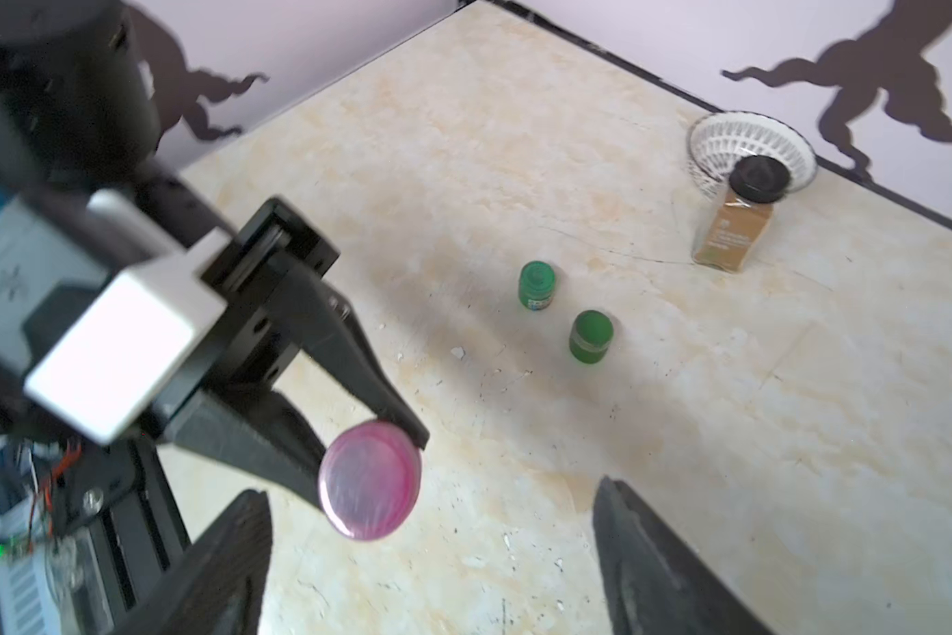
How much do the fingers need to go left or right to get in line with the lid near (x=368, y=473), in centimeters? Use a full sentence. The side offset from the fingertips to the lid near (x=368, y=473) works out to 2.1 centimetres left.
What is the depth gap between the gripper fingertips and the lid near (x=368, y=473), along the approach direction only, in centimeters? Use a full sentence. Looking down the gripper's axis, the fingertips are behind the lid near (x=368, y=473) by 4.2 centimetres.
